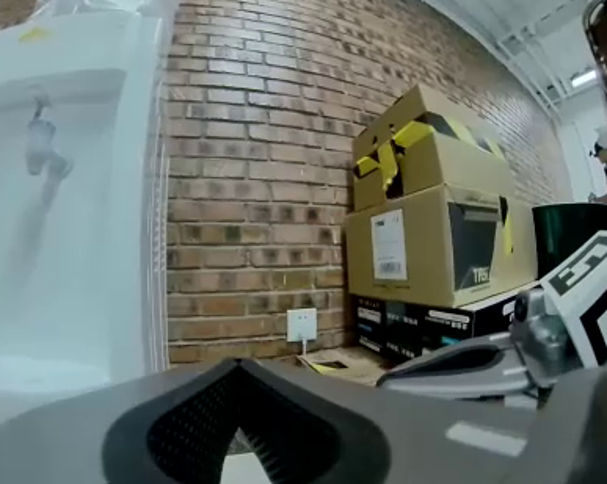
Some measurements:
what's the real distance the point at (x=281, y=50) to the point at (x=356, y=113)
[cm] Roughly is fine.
35cm
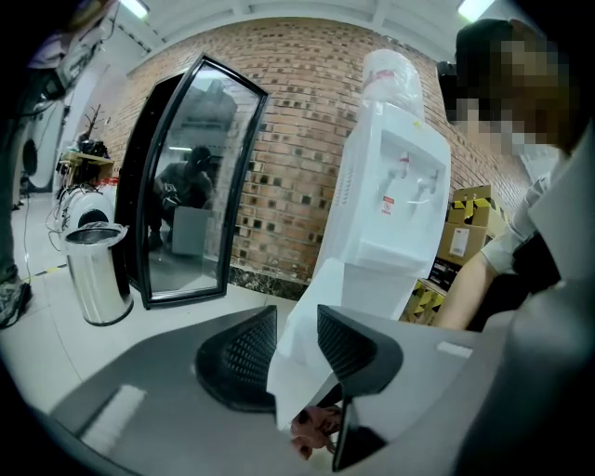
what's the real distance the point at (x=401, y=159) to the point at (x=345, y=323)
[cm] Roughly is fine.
38cm
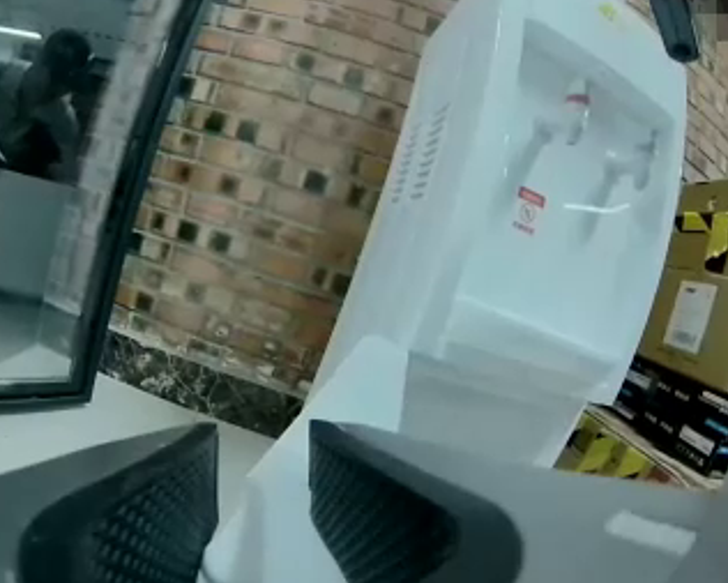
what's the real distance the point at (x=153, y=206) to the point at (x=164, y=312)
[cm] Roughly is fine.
24cm
